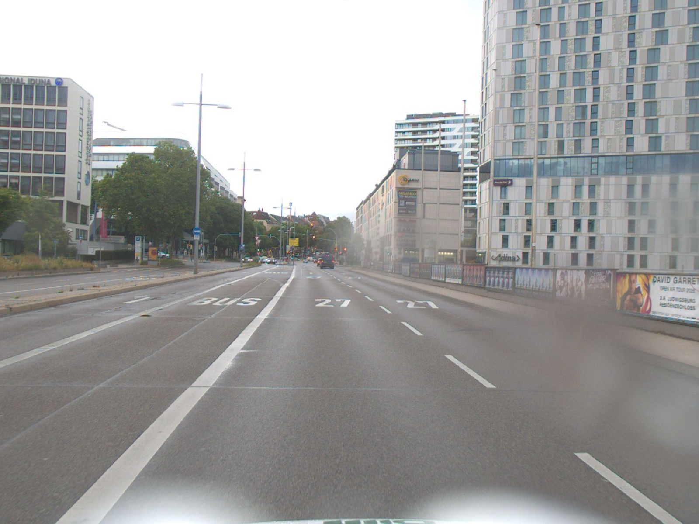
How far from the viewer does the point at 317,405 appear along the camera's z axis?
7.37 meters

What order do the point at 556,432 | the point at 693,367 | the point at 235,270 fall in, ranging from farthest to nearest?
the point at 235,270
the point at 693,367
the point at 556,432

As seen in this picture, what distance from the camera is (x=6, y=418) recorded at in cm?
662

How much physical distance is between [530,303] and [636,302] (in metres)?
7.15

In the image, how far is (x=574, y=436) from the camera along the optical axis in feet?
20.7

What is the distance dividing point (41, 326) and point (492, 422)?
37.2 ft

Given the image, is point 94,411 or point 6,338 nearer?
point 94,411

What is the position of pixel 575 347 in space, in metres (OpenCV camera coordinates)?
(4.05, 1.45, 12.68)

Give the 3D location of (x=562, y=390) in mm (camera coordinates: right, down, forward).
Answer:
(2533, 1463, 8451)

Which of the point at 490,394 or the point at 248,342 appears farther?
the point at 248,342

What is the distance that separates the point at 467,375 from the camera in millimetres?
9338

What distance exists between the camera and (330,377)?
9111mm

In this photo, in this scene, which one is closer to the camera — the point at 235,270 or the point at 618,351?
the point at 618,351

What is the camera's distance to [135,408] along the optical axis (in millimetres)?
7119

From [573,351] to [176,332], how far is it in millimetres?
7727

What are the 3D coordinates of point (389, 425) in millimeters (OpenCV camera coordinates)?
(366, 1430, 6503)

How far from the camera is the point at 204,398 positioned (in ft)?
25.1

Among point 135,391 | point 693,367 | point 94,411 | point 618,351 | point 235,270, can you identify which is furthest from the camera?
point 235,270

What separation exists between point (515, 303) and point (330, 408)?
16815 millimetres

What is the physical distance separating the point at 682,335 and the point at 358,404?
8.86 meters

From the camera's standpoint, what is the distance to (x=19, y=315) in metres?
17.7

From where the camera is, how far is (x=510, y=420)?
681 centimetres

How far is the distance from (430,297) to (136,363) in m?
19.0
